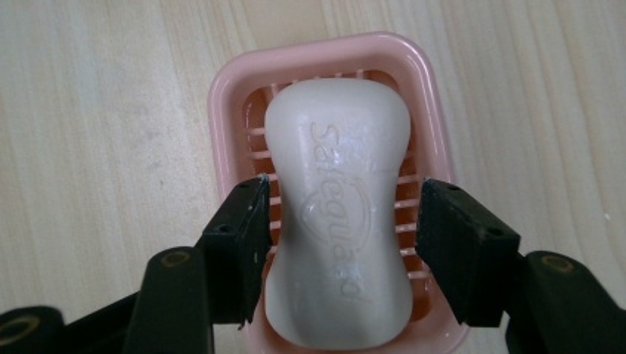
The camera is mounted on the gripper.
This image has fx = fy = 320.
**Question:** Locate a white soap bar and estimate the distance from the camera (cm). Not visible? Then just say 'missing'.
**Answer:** (338, 221), 8 cm

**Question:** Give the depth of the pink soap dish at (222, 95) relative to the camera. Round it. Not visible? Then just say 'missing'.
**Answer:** 12 cm

